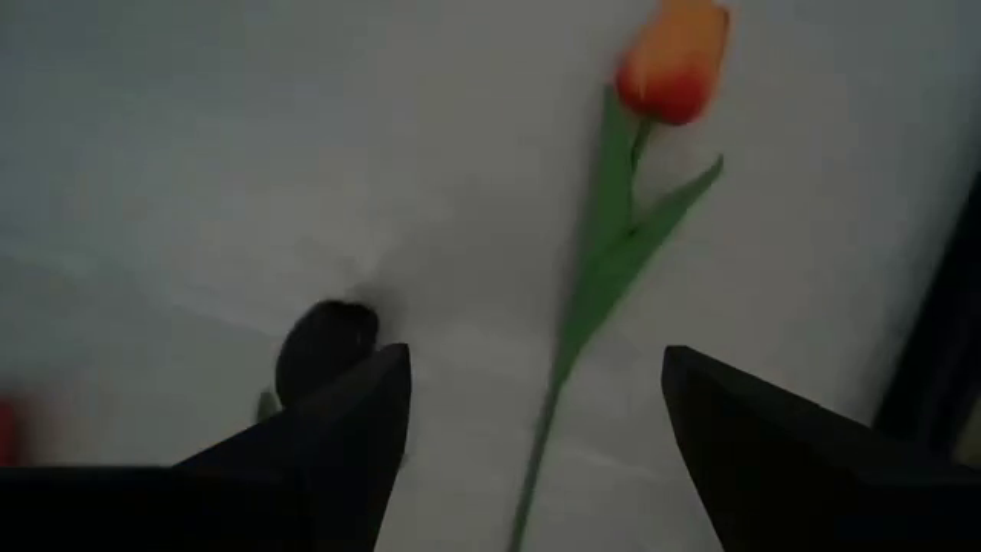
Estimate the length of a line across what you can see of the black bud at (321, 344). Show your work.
Physical size: about 4.1 cm
Edges: (275, 376), (372, 309)
Size in pixels = sqrt((372 - 275)^2 + (376 - 309)^2) = 118 px
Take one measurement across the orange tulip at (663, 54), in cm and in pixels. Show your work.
Physical size: about 3.2 cm
Edges: (630, 46), (719, 70)
Size in pixels = sqrt((719 - 630)^2 + (70 - 46)^2) = 92 px
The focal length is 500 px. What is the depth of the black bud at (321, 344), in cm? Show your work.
Distance from the camera = focal length * physical size / size in pixels = 500 * 4.1 / 118 = 17.4 cm
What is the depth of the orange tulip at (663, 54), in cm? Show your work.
Distance from the camera = focal length * physical size / size in pixels = 500 * 3.2 / 92 = 17.4 cm
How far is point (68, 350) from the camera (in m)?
0.210
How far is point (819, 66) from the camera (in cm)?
19.0
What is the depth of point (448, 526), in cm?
21.3
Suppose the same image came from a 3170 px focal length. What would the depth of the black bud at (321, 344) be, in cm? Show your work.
Distance from the camera = focal length * physical size / size in pixels = 3170 * 4.1 / 118 = 110.1 cm
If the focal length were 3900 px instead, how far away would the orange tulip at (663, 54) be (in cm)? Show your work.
Distance from the camera = focal length * physical size / size in pixels = 3900 * 3.2 / 92 = 135.7 cm
